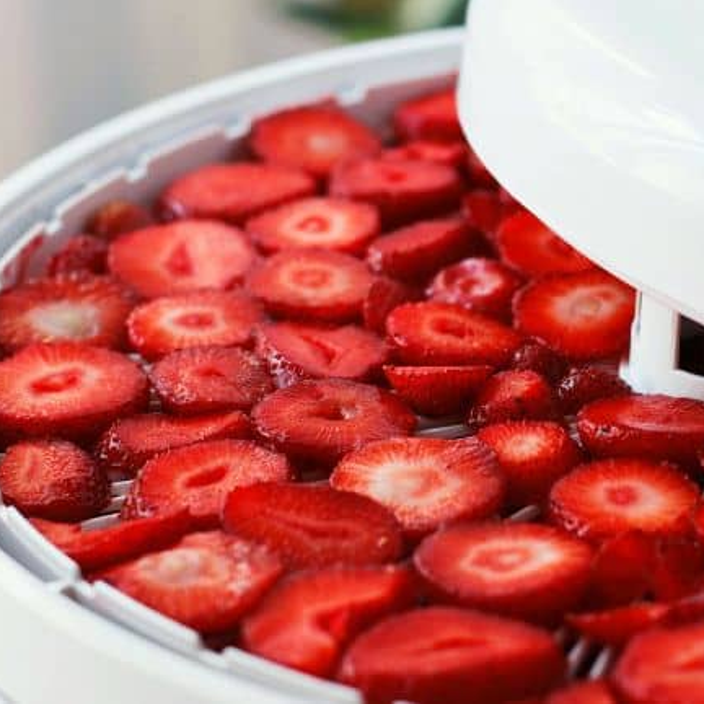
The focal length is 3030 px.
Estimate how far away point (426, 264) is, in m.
0.57
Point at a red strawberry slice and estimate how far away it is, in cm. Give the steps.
Position in the image: (199, 579)
Edges: (101, 580), (282, 572)
Apparent size = √((282 - 101)² + (580 - 572)²) = 181 px
Actual size ≈ 2.8 cm
Depth = focal length × actual size / apparent size = 3030 × 2.8 / 181 = 46.9 cm
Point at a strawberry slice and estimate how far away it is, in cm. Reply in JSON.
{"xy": [52, 393], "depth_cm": 53.0}
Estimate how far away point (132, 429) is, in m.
0.52
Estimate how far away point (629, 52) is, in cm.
50.1
